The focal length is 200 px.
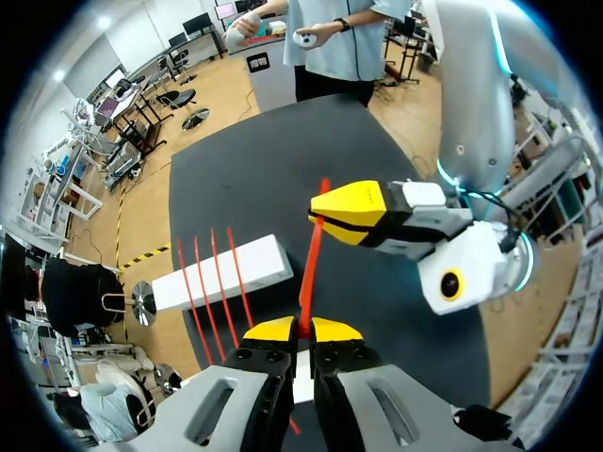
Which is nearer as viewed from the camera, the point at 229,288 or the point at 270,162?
the point at 229,288

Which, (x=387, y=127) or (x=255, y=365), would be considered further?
(x=387, y=127)

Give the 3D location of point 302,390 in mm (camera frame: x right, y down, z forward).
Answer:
(-4, 241, 236)

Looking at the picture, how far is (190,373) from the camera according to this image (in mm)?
1011

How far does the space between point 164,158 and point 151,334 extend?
1.75 m

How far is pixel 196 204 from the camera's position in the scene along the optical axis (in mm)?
483

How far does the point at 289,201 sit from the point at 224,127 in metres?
1.76

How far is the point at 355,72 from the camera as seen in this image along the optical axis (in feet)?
1.72

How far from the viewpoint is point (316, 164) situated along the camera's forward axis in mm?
489

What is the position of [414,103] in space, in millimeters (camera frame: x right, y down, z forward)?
(1226, -1470, 1663)

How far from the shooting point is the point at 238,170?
504 mm

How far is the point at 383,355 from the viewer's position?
1.101ft

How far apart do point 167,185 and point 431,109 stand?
9.541ft

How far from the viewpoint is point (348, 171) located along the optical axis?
476mm

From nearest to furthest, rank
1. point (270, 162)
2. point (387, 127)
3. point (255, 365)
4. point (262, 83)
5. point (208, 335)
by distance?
point (255, 365), point (208, 335), point (270, 162), point (262, 83), point (387, 127)

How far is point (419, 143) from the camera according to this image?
147.2cm

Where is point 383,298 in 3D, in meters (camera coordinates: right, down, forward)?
(0.161, 0.137, 0.375)

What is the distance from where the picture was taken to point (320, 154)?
1.634ft

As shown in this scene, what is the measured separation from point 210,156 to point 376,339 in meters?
0.66

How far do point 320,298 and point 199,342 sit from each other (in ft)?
1.01

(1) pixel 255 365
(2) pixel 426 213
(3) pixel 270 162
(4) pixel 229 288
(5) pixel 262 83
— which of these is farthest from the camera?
(5) pixel 262 83

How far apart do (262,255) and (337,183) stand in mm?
264

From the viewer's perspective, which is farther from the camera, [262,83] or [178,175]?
[262,83]
